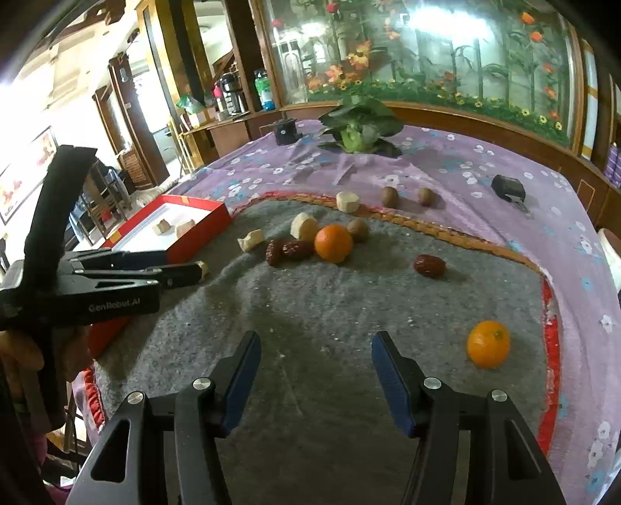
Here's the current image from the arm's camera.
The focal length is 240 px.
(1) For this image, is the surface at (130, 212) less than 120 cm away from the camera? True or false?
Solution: False
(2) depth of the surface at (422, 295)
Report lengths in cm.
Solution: 18.5
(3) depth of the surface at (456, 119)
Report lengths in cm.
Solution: 82.8
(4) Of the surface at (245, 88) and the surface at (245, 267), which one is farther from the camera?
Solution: surface at (245, 88)
